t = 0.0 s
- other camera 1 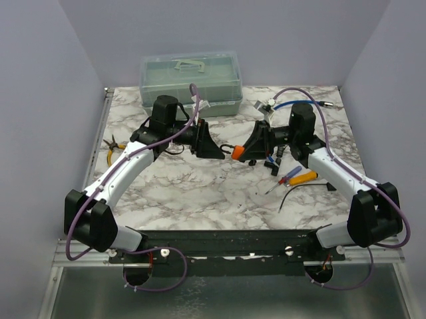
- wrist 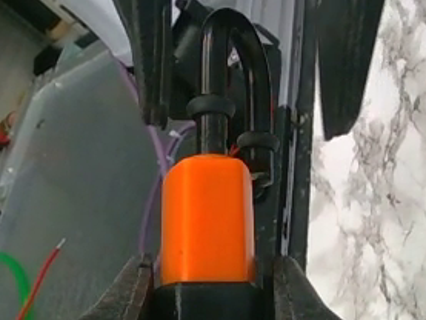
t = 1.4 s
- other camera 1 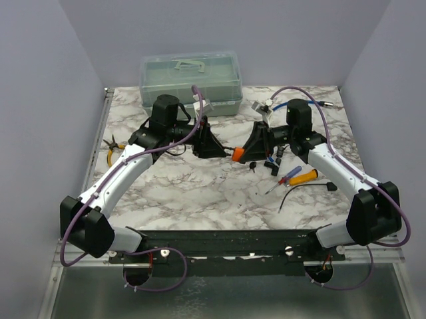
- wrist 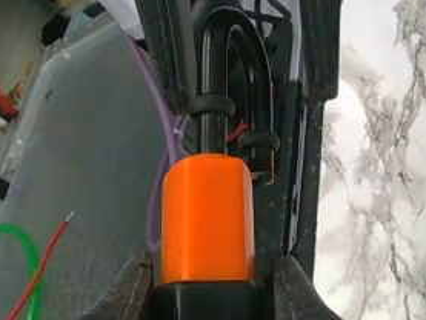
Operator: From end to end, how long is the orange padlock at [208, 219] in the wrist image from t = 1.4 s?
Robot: roughly 0.026m
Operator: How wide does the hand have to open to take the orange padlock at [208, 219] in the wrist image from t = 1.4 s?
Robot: roughly 0.018m
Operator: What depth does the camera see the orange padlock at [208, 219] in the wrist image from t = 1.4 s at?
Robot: roughly 0.118m
